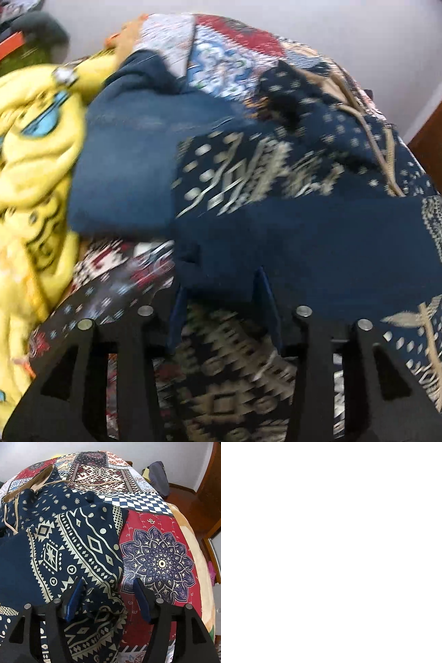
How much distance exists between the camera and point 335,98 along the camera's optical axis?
0.20 metres

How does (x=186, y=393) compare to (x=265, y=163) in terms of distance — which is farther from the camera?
(x=265, y=163)

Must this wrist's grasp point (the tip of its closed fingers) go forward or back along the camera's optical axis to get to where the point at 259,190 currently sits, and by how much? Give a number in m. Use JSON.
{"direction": "forward", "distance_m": 0.035}

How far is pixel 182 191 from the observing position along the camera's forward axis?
0.552 feet

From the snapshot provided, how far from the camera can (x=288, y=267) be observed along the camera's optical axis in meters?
0.13

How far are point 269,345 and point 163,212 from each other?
0.13m

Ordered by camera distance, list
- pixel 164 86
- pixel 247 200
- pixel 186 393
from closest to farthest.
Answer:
pixel 186 393 < pixel 247 200 < pixel 164 86

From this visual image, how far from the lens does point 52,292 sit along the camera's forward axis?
13.4 centimetres

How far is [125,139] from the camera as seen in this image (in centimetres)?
19.2

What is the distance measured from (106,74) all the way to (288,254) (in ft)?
1.12

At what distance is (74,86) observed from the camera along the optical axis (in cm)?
17.1

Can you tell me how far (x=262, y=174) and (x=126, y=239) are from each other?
0.13 meters

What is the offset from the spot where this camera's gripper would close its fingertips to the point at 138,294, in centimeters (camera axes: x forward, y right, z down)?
(1.1, -6.5, 2.2)

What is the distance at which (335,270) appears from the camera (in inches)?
5.34

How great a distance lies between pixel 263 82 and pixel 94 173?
234 millimetres

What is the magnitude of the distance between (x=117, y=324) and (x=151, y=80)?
0.30 metres

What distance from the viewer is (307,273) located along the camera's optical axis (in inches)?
5.26

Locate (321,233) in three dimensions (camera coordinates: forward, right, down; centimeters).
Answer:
(14.8, 7.7, 1.0)

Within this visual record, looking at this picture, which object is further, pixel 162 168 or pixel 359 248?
pixel 162 168

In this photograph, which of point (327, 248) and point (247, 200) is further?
point (247, 200)

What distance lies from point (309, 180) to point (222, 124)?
0.499ft

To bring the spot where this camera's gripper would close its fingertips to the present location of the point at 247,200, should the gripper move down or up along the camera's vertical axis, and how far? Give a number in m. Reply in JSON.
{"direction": "up", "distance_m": 0.050}

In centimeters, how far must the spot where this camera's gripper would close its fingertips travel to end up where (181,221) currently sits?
5.6

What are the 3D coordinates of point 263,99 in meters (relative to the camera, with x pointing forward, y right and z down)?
(0.298, 0.069, -0.201)

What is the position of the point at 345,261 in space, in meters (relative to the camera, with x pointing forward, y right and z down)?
(0.139, 0.096, 0.031)

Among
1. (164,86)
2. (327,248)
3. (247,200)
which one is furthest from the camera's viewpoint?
(164,86)

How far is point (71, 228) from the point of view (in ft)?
0.52
